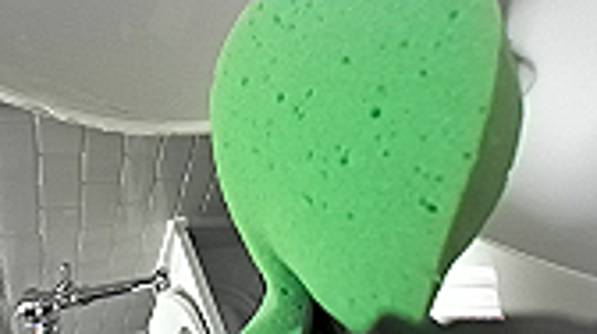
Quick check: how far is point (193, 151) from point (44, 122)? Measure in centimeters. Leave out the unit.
30.7
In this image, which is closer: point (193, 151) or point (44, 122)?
point (44, 122)
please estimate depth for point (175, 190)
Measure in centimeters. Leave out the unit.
85.8
